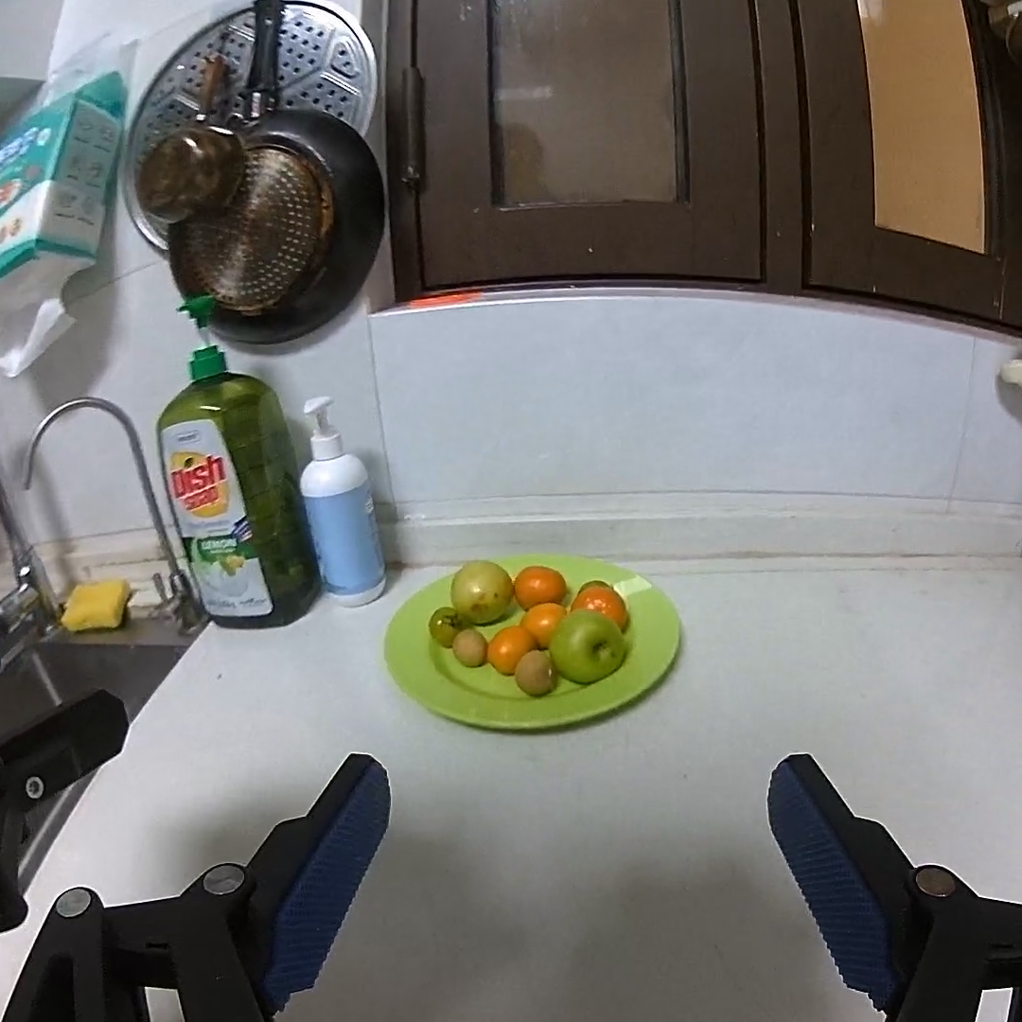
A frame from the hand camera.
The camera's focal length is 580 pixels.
If a reach ended at the green apple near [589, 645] instead of the dish soap bottle near [226, 444], which way must the arm go to fix it, left or right?
left
If the image is covered over from the top downward, is the green apple hidden before the dish soap bottle near [226, 444]?
no
Which way would you flick the green apple, right or left from the camera's view, to widen its gap to the dish soap bottle near [226, 444]?
right
